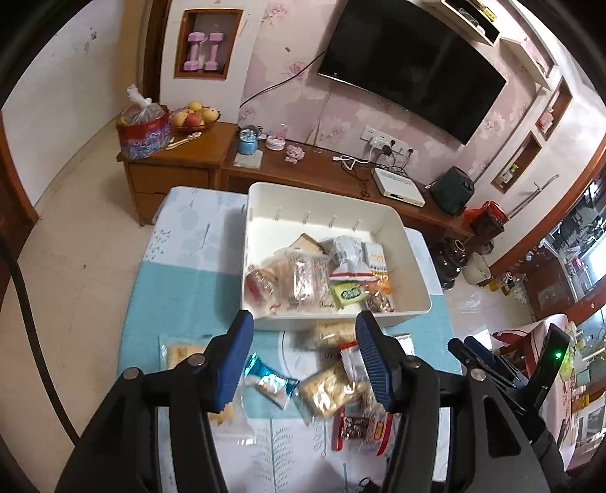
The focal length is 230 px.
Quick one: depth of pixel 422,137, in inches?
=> That's 48.5 inches.
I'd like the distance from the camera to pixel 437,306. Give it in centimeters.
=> 48.3 centimeters or so.
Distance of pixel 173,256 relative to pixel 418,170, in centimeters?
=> 164.8 centimeters
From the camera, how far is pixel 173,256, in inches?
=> Maybe 14.6 inches.
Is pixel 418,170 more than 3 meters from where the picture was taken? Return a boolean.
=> False
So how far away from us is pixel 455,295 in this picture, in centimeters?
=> It's 154.7 centimeters away.
